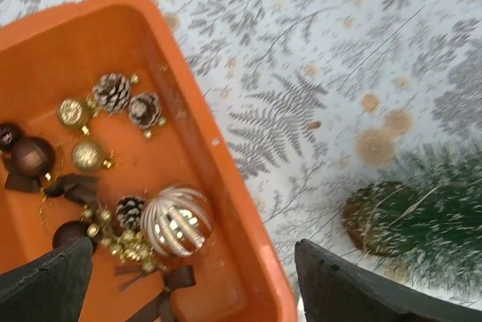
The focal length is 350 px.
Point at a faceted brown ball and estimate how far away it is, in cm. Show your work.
Position in the image: (31, 152)
Edge pixels: (33, 137), (33, 176)
Apparent span = 176 - 137 = 39 px
Physical span ≈ 4.5 cm
Depth = focal length · physical span / apparent span = 350 · 4.5 / 39 = 40.4 cm
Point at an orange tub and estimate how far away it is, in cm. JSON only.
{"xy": [49, 56], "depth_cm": 37.0}
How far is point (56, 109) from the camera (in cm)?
43.6
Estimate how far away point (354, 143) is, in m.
0.41
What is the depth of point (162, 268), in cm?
36.6
